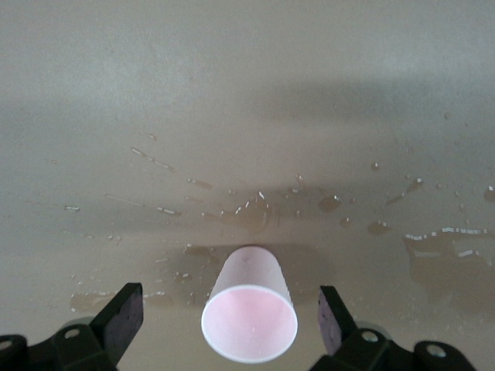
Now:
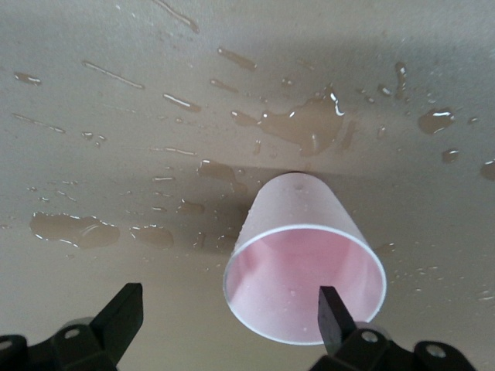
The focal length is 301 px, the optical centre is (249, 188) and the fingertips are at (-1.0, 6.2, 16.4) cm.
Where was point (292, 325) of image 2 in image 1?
[252, 351]
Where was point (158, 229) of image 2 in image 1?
[161, 295]
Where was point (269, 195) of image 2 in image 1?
[229, 265]
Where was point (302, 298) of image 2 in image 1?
[259, 332]
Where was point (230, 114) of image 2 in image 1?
[200, 215]
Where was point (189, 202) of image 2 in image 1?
[180, 273]
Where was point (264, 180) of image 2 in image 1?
[229, 253]
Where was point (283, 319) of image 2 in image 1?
[246, 348]
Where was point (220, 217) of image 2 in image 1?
[204, 281]
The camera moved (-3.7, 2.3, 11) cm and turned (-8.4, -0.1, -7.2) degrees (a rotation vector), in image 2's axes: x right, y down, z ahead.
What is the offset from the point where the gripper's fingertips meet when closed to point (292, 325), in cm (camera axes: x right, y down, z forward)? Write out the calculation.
In image 1: (252, 351)
Lens distortion: small
Without the rotation = (252, 351) rotated by (8.4, 0.1, 7.2) degrees = (236, 297)
Parallax in x = 236 - 292 = -56 px
Pixels from centre = 236 - 249 = -13 px
Depth = (focal length × move right - pixels from centre × move ahead) / parallax = (301 × (-3.7) - (-13) × 11) / (-56) = (-1113.7 - (-143)) / (-56) = -970.7 / (-56) = 17.3 cm
Right of the camera = (x - centre x) × depth / focal length = (292 - 249) × 17.3 / 301 = 2.5 cm
Down from the camera = (y - centre y) × depth / focal length = (325 - 188) × 17.3 / 301 = 7.9 cm
Offset = (right, down, depth) - fingertips = (2.5, 7.9, 17.3) - (-1.0, 6.2, 16.4) = (3.5, 1.7, 0.9) cm
If I closed now, would that point be between the fingertips? no
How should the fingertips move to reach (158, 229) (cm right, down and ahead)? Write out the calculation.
In image 1: (161, 295)
Lens distortion: small
Without the rotation = (161, 295) rotated by (8.4, 0.1, 7.2) degrees = (155, 236)
Parallax in y = 236 - 229 = 7 px, too small to triangulate
Depth by eye ≈ 23.6 cm
Right of the camera = (x - centre x) × depth / focal length = (158 - 249) × 23.6 / 301 = -7.1 cm
Down from the camera = (y - centre y) × depth / focal length = (229 - 188) × 23.6 / 301 = 3.2 cm
Offset = (right, down, depth) - fingertips = (-7.1, 3.2, 23.6) - (-1.0, 6.2, 16.4) = (-6.1, -3.0, 7.2) cm
If I closed now, would that point be between the fingertips? no
